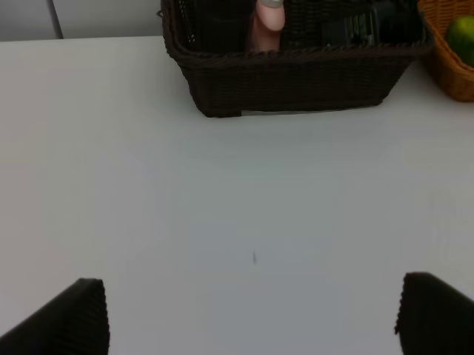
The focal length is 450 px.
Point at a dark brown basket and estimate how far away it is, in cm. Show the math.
Position in the image: (304, 77)
Endpoints: (172, 58), (415, 58)
Apparent span = 415 - 172 = 243 px
True span ≈ 25.2 cm
Depth = focal length · true span / apparent span = 450 · 25.2 / 243 = 46.7 cm
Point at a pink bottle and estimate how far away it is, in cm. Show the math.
Position in the image: (269, 18)
Endpoints: (252, 23), (282, 27)
Apparent span = √((282 - 252)² + (27 - 23)²) = 30 px
True span ≈ 3.7 cm
Depth = focal length · true span / apparent span = 450 · 3.7 / 30 = 55.5 cm
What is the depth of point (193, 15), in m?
0.59
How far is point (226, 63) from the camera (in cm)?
44.7
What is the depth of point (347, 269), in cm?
41.8
